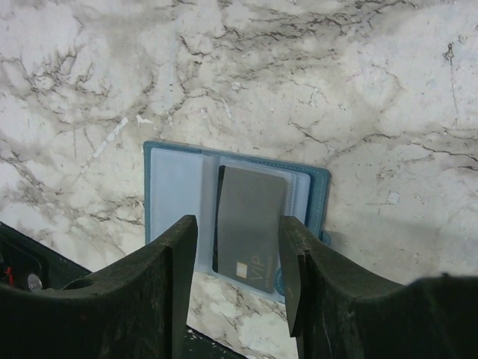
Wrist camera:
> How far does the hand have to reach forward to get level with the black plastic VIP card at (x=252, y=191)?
Approx. 2.2 inches
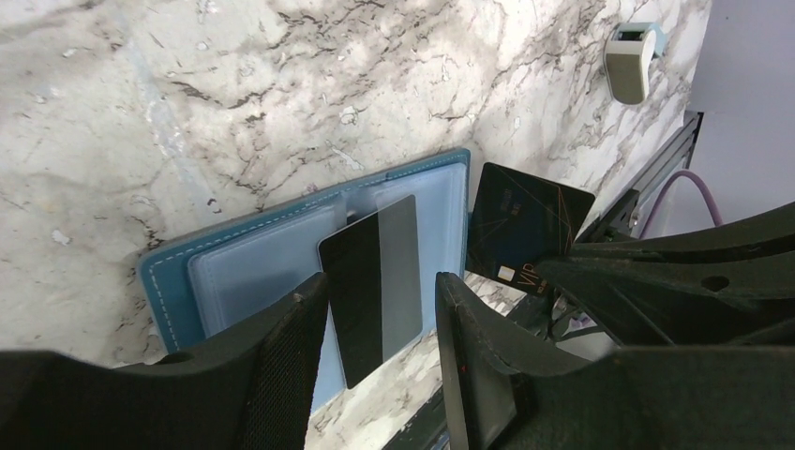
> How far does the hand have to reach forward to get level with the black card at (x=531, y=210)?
Approx. 2.4 inches
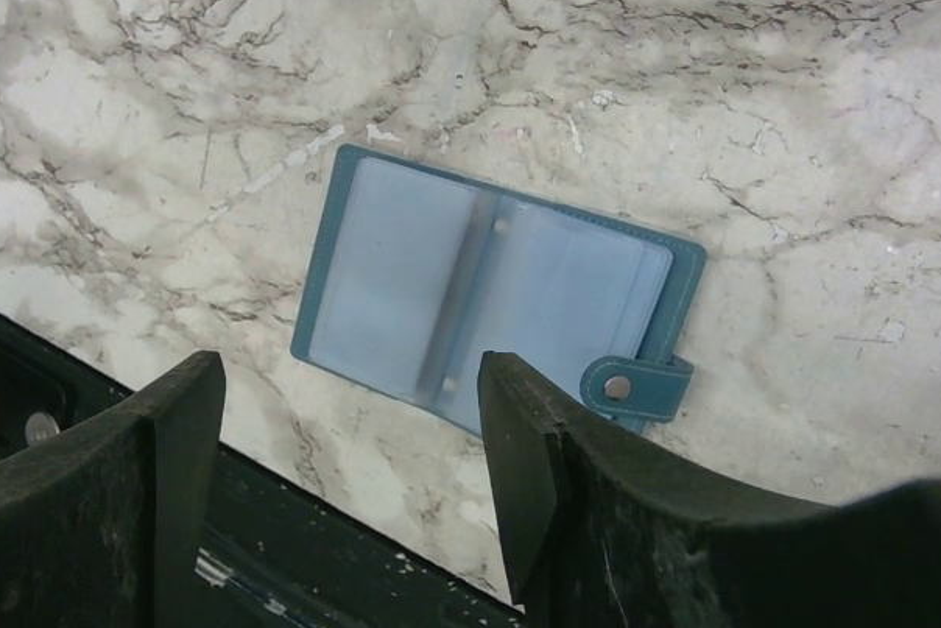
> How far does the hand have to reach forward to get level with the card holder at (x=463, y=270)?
Approx. 4.0 inches
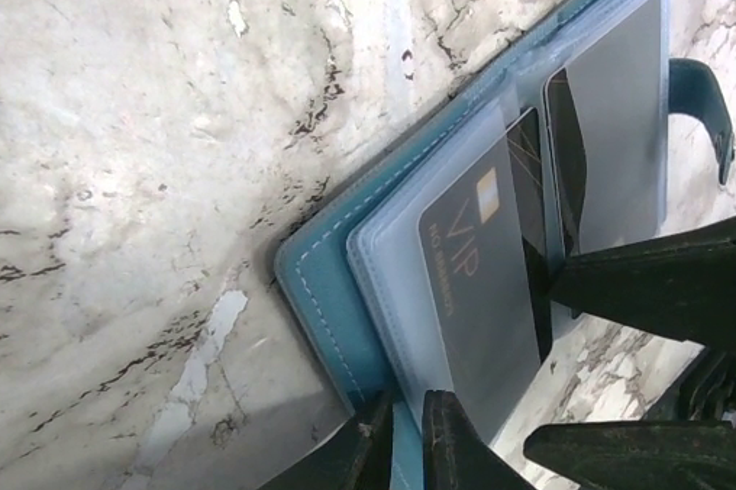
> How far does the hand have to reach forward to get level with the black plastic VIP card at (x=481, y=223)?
Approx. 1.3 inches
